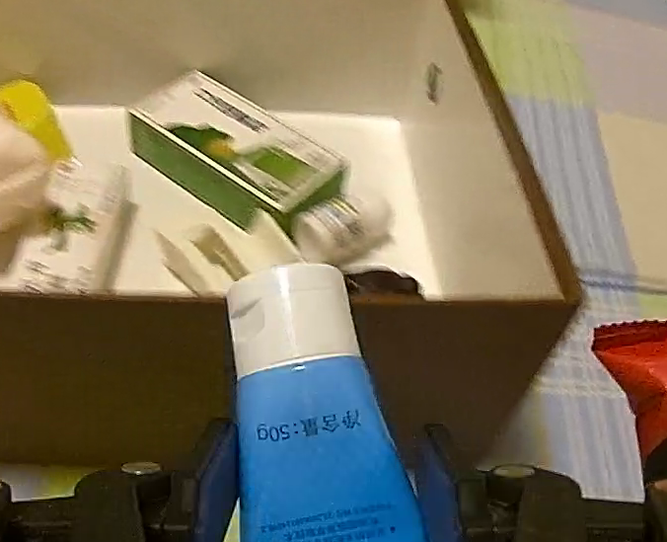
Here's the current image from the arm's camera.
Compute the depth of the point at (247,192) in camera coordinates.
A) 126.5 centimetres B) 232.6 centimetres C) 37.4 centimetres D) 68.8 centimetres
Answer: C) 37.4 centimetres
Tell me: the point at (520,460) or the point at (95,2), which is nearer the camera?
A) the point at (95,2) B) the point at (520,460)
Answer: B) the point at (520,460)
What's the camera's distance to the point at (532,399)?
A) 71.3 centimetres B) 34.9 centimetres C) 17.1 centimetres D) 145.7 centimetres
Answer: B) 34.9 centimetres
Tell me which of the point at (327,455) and the point at (585,43) sits nearer to the lens.
A) the point at (585,43) B) the point at (327,455)
Answer: B) the point at (327,455)
Is the separation between the point at (173,25) and the camera under 97 centimetres?
A) Yes B) No
Answer: A) Yes
So how far is the point at (327,455) from the point at (585,43)?
A) 13.1 centimetres B) 27.0 centimetres C) 113.5 centimetres D) 55.3 centimetres
Answer: D) 55.3 centimetres
